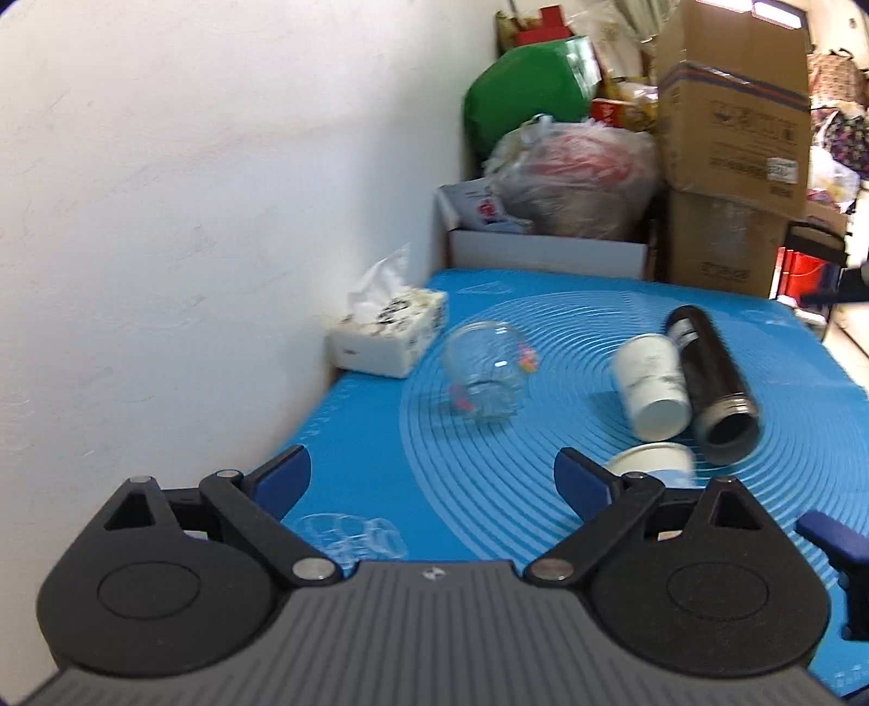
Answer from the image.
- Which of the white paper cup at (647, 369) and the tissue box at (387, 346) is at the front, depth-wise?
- The white paper cup
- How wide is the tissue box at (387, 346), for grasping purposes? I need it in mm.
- Approximately 70 mm
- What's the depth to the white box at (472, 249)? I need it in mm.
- Approximately 735 mm
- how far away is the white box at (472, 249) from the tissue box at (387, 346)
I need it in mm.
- Approximately 398 mm
